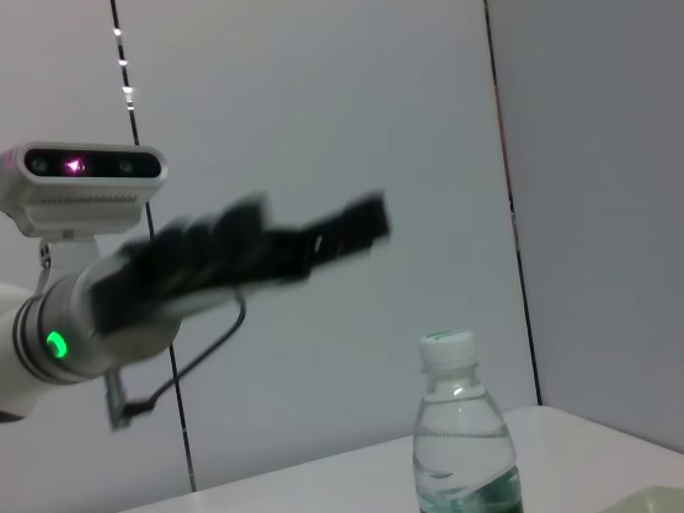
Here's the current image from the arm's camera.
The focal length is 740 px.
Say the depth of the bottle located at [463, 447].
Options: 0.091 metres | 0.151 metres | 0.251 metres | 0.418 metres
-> 0.418 metres
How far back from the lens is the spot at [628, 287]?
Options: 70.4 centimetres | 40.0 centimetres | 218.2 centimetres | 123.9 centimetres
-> 70.4 centimetres
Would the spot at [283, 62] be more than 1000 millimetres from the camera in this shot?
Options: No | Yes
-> No
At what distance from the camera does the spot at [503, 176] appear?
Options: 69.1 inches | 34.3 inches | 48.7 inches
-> 34.3 inches
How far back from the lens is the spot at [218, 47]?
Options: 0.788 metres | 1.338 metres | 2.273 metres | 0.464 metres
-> 0.788 metres
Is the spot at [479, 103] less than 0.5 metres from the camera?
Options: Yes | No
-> No
